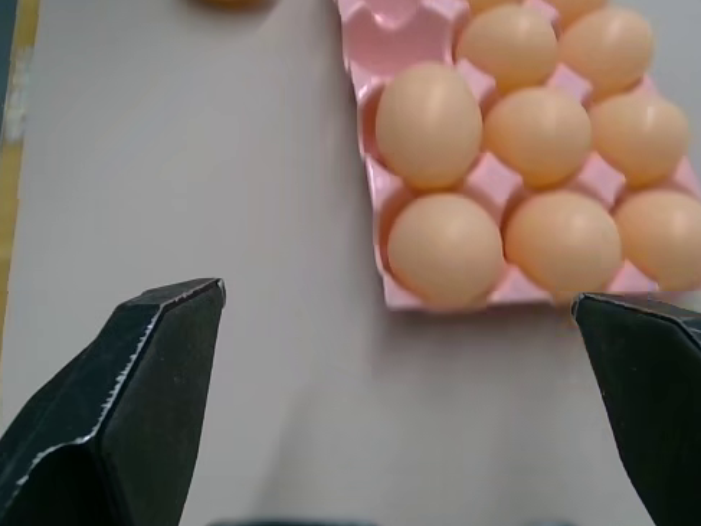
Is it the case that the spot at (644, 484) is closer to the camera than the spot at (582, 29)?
Yes
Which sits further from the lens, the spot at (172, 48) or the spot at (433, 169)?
The spot at (172, 48)
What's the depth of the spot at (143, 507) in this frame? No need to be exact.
7 cm
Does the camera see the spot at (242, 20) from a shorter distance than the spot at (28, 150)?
No
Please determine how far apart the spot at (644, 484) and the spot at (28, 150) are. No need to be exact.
23 cm
